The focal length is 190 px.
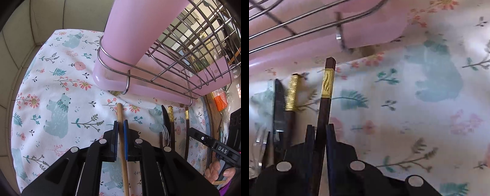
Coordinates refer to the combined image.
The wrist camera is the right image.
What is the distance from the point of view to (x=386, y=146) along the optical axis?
0.136 meters

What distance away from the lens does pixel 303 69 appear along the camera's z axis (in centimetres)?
17.0

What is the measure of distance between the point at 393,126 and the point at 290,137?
0.293 ft

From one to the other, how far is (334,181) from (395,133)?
0.071 m

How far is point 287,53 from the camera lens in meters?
0.148

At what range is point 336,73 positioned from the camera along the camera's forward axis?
0.532 ft

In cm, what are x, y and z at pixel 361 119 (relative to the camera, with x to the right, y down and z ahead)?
(-0.6, 1.7, 14.8)

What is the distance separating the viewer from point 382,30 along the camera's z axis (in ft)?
0.424

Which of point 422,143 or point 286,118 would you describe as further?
point 286,118

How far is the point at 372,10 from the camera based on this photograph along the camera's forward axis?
121 millimetres

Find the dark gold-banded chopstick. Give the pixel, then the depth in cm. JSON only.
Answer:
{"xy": [326, 95], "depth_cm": 12.3}

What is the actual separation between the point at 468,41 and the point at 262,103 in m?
0.207

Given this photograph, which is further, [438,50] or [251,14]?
[251,14]

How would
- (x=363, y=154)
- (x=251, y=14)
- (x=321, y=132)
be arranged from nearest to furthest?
(x=321, y=132) → (x=363, y=154) → (x=251, y=14)

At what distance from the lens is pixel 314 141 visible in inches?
4.13

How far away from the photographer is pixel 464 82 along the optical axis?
13.0 centimetres

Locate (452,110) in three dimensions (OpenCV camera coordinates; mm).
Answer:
(61, 10, 128)

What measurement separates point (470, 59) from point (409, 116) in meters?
0.068
